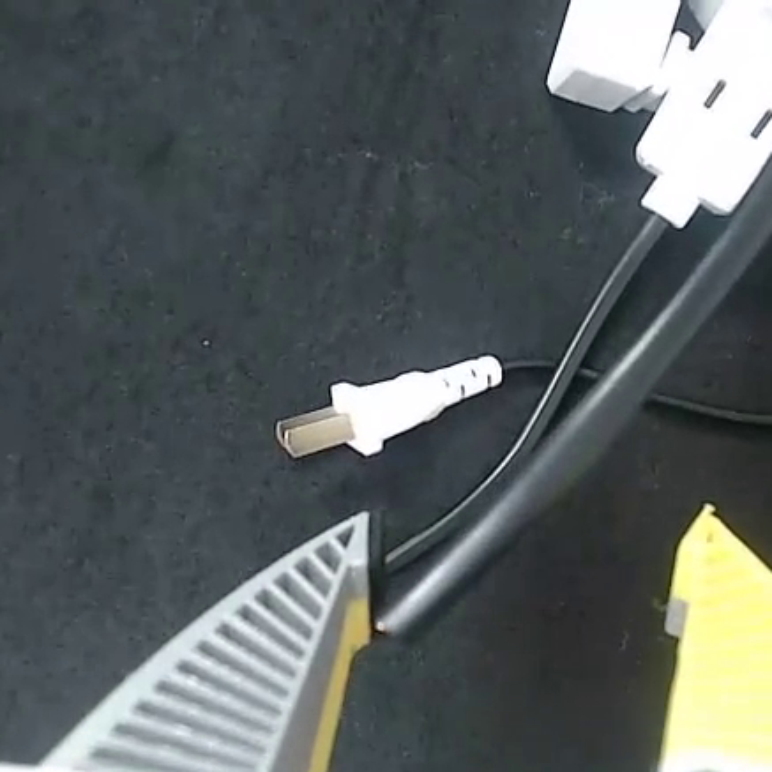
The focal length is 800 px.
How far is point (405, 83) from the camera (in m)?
0.206
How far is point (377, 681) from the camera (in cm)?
18.1
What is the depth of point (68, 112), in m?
0.201
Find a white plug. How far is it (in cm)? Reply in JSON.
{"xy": [364, 416], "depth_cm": 17.5}
